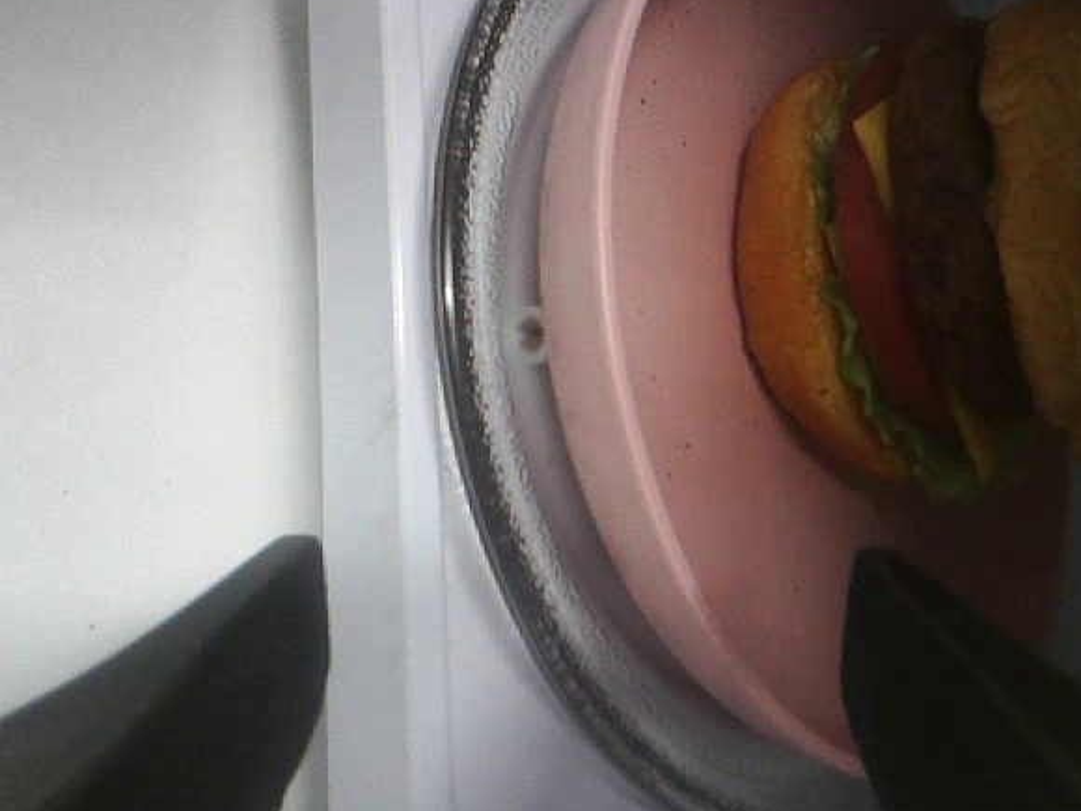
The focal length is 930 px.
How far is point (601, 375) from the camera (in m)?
0.15
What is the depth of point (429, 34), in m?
0.18
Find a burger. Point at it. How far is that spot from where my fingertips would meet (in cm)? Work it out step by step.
Where the fingertips would meet: at (598, 609), depth: about 12.0 cm
Burger: at (966, 200), depth: about 18.2 cm
Forward = object depth - fingertip depth = 18.2 - 12.0 = 6.2 cm
Right of the fingertips: about 7.1 cm
Down from the fingertips: about -6.4 cm
Distance = sqrt(forward^2 + right^2 + down^2) = sqrt(6.2^2 + 7.1^2 + (-6.4)^2) = 11.4 cm
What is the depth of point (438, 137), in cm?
17.1
